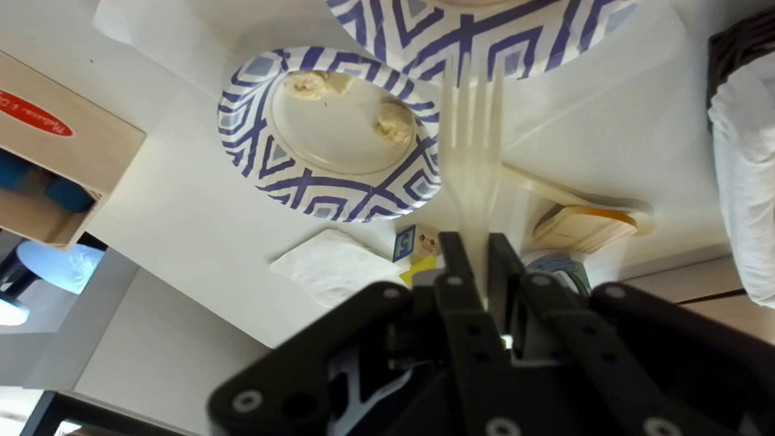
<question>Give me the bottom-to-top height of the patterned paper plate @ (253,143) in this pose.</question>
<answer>3.6 centimetres.</answer>
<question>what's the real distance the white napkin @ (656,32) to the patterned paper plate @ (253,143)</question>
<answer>24.8 centimetres.</answer>
